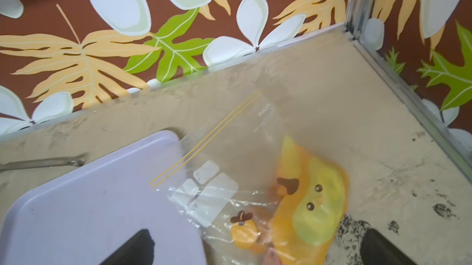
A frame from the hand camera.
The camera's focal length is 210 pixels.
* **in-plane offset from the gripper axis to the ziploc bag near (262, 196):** right 0.6 centimetres, then down 8.1 centimetres
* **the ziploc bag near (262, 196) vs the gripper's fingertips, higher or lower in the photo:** higher
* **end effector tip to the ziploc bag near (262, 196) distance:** 13.3 centimetres
